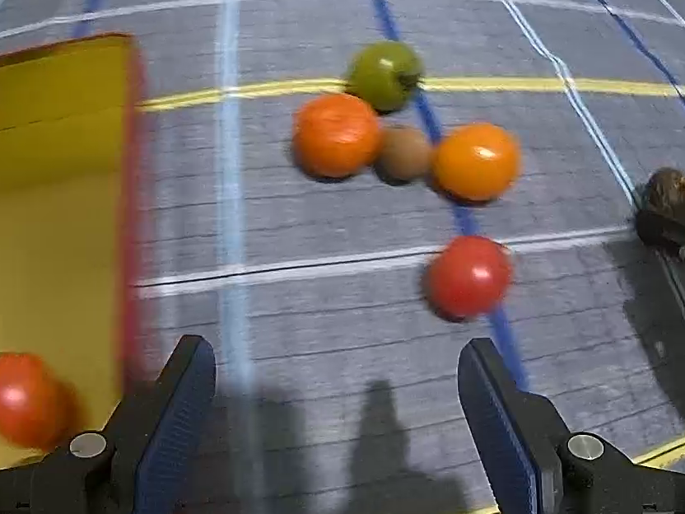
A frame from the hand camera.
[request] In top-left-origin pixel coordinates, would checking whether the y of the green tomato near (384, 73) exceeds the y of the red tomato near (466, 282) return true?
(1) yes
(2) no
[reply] 2
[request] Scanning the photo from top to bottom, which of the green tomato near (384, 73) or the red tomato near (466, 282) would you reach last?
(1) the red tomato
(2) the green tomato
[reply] 1
